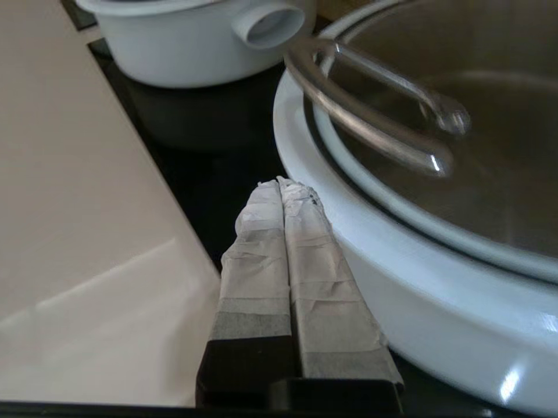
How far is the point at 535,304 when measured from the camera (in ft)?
0.501

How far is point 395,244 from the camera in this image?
0.177 meters

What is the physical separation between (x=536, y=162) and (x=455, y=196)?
78mm

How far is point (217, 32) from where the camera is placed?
1.430ft

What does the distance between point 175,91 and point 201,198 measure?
220 mm

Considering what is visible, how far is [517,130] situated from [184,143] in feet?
1.103

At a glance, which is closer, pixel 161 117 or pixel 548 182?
pixel 548 182

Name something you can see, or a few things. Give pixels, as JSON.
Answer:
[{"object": "pot wall", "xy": [429, 302]}]

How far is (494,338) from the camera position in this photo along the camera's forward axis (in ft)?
0.608

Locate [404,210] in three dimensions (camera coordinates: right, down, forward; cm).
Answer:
(6.1, 0.1, 18.7)

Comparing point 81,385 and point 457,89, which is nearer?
point 81,385

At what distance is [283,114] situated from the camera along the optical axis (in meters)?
0.241

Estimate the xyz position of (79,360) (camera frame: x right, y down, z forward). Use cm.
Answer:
(-15.1, 11.5, 27.0)

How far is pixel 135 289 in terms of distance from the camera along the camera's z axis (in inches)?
12.09

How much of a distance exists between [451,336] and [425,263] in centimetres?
6.1

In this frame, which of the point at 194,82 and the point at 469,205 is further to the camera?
the point at 194,82

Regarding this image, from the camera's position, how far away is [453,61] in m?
0.366

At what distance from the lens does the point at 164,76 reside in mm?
487
